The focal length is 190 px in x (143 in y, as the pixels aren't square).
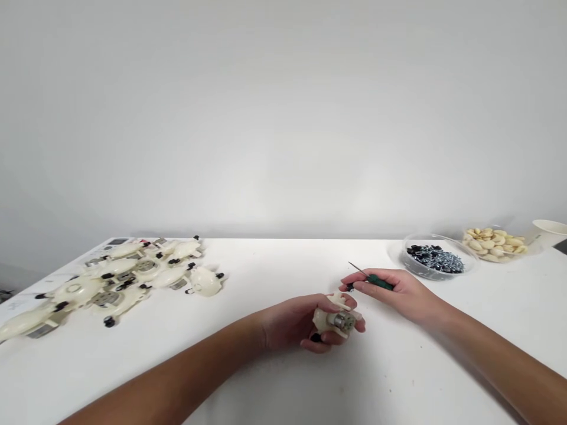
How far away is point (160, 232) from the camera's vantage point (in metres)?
0.685

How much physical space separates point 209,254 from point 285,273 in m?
0.212

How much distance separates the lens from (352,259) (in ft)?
1.388

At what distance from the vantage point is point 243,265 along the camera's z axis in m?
0.445

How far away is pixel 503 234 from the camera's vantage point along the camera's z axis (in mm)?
373

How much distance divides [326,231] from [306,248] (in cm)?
14.4

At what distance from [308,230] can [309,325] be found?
0.344 meters

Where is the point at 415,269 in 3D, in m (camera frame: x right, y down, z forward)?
(0.277, 0.159, 0.358)

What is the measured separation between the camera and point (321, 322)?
25.3 centimetres

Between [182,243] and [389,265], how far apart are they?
1.645 feet

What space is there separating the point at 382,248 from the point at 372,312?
0.651 ft

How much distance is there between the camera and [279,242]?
0.508 metres

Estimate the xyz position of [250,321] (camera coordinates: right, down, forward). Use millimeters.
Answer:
(-44, 203, 269)

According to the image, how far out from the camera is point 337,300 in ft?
0.899

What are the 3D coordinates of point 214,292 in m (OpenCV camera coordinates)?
(-0.129, 0.202, 0.377)

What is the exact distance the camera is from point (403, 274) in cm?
25.8

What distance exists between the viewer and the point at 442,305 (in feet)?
0.746
